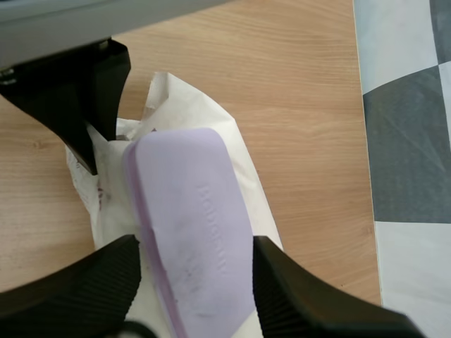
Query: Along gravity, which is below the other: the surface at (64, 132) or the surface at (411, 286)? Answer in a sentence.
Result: The surface at (411, 286) is lower.
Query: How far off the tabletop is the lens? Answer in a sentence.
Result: The camera is at 21.8 cm.
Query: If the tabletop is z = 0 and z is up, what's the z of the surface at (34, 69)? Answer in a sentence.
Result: Its height is 10.6 cm.
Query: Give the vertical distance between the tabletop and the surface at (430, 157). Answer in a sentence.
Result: Its height is 6.1 cm.
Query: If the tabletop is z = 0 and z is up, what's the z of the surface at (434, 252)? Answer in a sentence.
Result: Its height is 5.4 cm.
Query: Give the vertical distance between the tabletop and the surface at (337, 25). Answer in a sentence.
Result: Its height is 0.0 cm.
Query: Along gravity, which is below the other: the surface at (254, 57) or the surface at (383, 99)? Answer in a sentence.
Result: It's the surface at (254, 57).
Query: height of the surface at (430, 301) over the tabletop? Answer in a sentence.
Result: Its height is 4.5 cm.
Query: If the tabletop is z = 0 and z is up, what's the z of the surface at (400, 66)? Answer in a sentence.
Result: It's 4.6 cm up.
